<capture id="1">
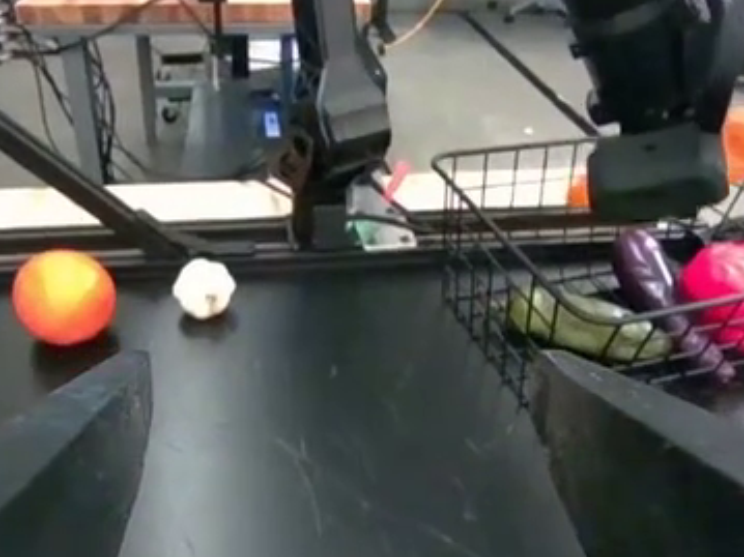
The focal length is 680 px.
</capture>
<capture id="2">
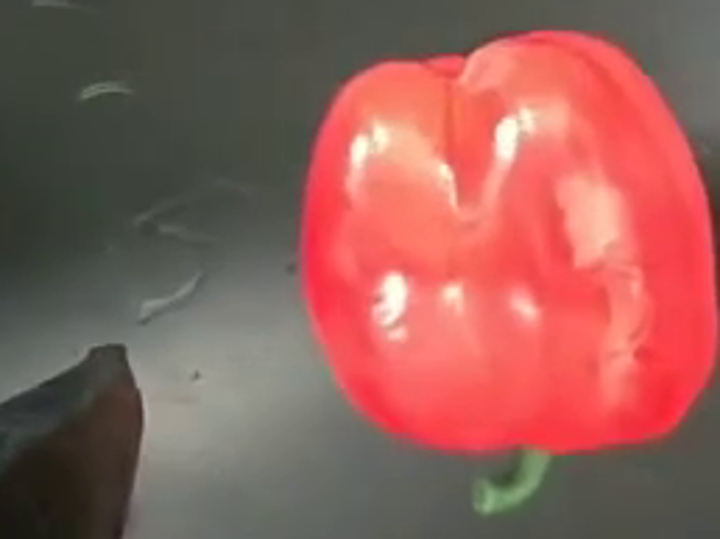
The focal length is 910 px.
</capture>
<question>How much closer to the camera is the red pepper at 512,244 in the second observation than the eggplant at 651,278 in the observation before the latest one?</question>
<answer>16 inches</answer>
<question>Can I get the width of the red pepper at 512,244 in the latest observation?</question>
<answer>3 inches</answer>
